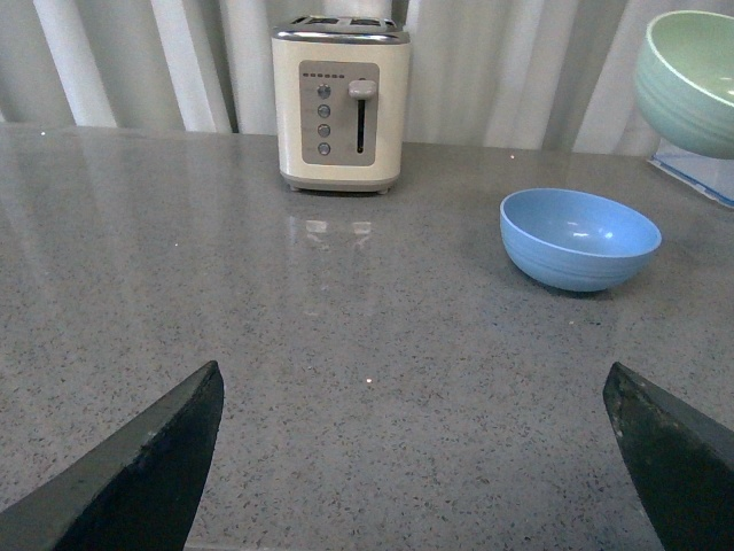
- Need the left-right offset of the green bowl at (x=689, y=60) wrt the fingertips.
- 261 mm right
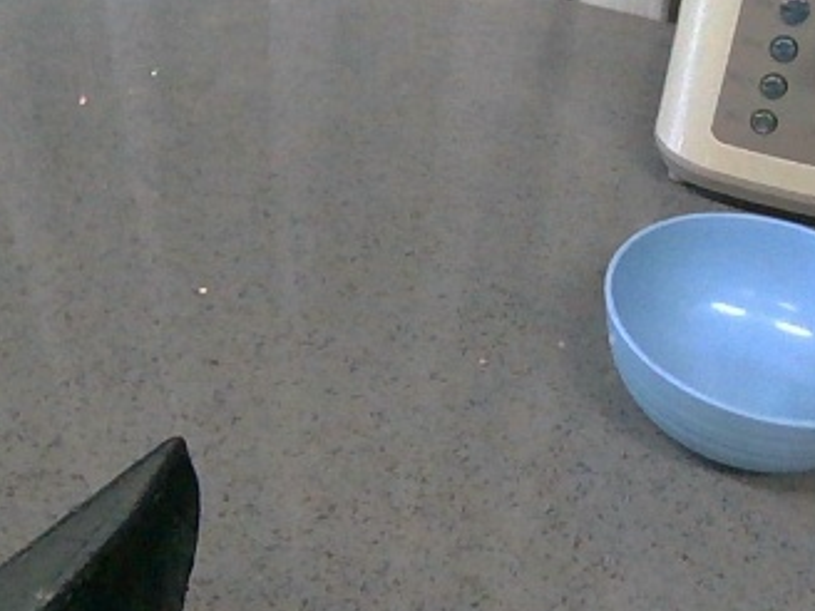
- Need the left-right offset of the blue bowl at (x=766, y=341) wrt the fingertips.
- 112 mm right
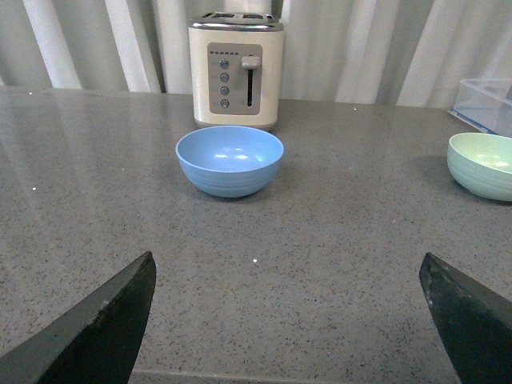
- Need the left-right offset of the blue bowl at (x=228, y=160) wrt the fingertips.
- 49 mm left
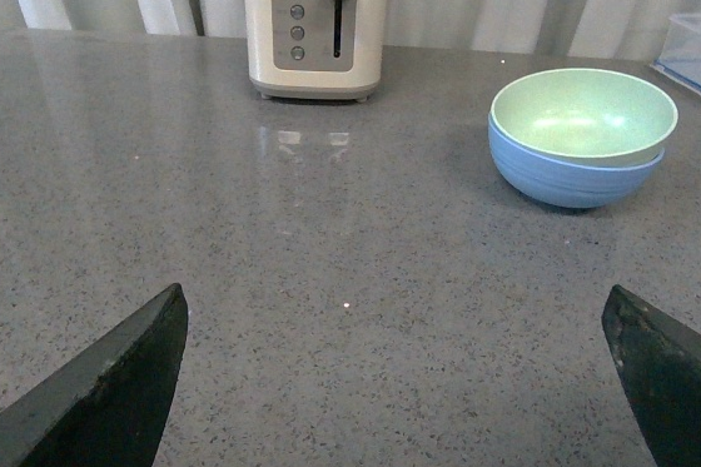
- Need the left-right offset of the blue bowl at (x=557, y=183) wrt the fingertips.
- 153 mm right
